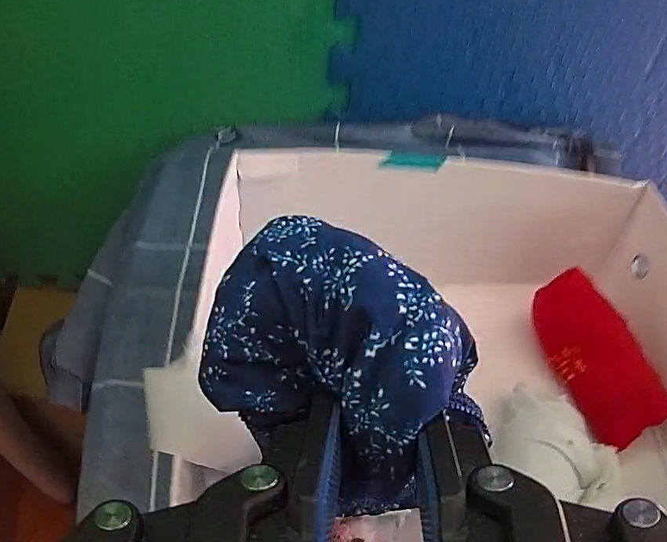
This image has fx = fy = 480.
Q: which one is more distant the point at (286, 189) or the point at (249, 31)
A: Between the point at (286, 189) and the point at (249, 31), the more distant from the lens is the point at (249, 31).
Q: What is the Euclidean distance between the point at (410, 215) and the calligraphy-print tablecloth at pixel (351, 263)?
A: I can't see the calligraphy-print tablecloth here.
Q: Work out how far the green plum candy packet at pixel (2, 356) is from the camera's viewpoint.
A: I can't find the green plum candy packet in this picture.
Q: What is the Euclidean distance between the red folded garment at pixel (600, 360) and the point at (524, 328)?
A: The actual distance between the red folded garment at pixel (600, 360) and the point at (524, 328) is close to 2.9 inches.
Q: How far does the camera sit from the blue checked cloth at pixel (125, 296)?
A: From where the picture was taken, the blue checked cloth at pixel (125, 296) is about 13.3 inches away.
